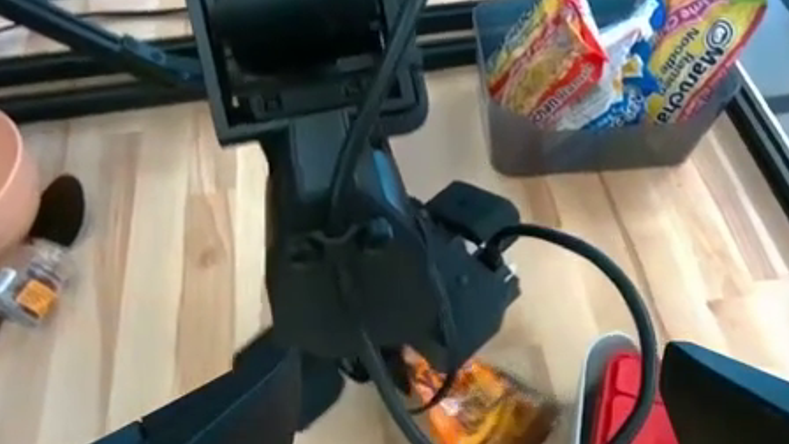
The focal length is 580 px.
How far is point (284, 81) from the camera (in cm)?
22.2
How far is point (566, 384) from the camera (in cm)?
40.1
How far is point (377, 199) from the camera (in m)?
0.192
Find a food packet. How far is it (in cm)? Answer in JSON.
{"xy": [546, 60], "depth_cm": 43.1}
